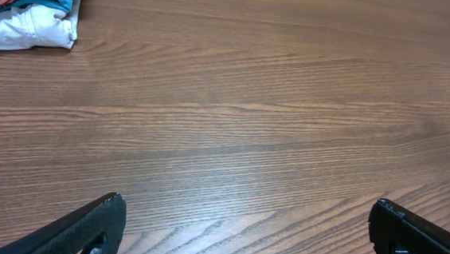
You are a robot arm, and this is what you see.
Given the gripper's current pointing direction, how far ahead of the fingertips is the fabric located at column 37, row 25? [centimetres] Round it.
26cm
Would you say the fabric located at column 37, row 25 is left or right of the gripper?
left
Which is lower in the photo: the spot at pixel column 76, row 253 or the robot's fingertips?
the spot at pixel column 76, row 253
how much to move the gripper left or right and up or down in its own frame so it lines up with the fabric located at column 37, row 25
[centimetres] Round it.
26cm left and 3cm up
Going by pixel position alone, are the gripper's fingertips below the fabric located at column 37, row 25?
yes
